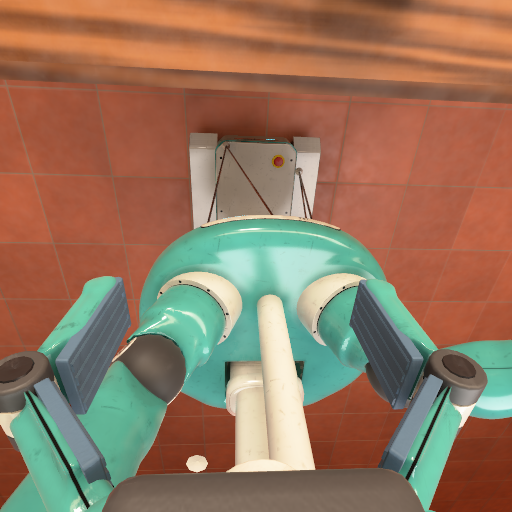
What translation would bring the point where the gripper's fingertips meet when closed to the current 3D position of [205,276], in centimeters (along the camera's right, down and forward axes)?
(-8.7, 1.8, 43.8)

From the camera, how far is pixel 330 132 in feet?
4.324

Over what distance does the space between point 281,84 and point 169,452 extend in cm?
265.7

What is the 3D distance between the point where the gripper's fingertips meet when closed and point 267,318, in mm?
434

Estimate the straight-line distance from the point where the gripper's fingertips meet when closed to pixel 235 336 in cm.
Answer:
55.3

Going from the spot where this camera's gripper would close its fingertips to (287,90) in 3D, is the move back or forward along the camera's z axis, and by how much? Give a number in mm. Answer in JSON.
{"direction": "forward", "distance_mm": 344}

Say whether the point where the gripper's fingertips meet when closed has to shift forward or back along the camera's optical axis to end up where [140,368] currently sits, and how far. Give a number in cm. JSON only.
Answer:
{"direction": "forward", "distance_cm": 29.0}

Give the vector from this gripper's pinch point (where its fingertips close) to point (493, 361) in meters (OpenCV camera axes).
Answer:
(0.298, 0.111, 0.252)

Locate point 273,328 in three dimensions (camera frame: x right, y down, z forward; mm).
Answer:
(30, 123, 533)

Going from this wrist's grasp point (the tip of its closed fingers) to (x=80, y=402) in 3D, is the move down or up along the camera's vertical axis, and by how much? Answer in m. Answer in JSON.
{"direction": "down", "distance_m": 0.025}

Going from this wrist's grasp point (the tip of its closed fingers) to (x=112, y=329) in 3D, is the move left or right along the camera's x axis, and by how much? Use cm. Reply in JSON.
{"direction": "left", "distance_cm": 4.8}

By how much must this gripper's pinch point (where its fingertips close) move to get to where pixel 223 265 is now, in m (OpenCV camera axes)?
(-0.055, -0.002, 0.446)

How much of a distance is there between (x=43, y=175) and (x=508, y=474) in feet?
13.525

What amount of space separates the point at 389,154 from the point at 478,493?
339.4cm

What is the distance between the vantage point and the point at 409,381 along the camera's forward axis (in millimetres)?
98

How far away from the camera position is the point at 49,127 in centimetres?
125.7

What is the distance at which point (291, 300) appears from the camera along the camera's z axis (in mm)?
625

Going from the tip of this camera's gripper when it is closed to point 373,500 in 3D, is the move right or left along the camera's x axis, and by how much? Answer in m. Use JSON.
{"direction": "right", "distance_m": 0.017}

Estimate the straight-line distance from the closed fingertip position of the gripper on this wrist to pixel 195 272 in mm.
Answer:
458

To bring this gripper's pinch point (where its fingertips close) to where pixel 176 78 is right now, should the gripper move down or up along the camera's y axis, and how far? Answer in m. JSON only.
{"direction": "up", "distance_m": 0.282}
